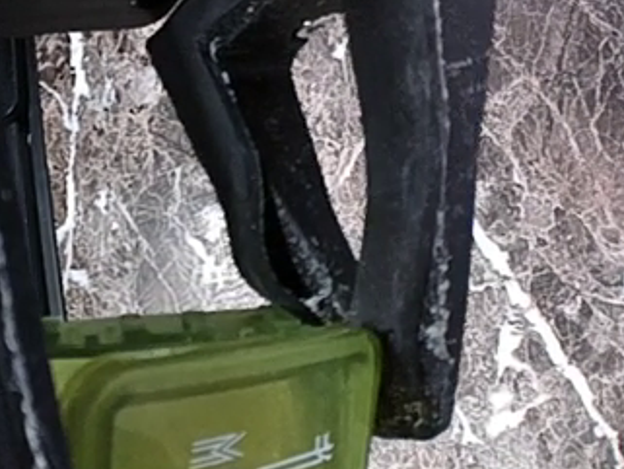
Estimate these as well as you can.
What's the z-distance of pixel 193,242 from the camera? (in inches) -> About 12.2 inches.
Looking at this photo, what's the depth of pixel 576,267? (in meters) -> About 0.256 meters from the camera.
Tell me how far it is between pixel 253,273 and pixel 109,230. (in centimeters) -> roughly 24.8 centimeters
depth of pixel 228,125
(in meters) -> I'd say 0.095 meters.
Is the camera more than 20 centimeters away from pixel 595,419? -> yep
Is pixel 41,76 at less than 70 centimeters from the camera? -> yep
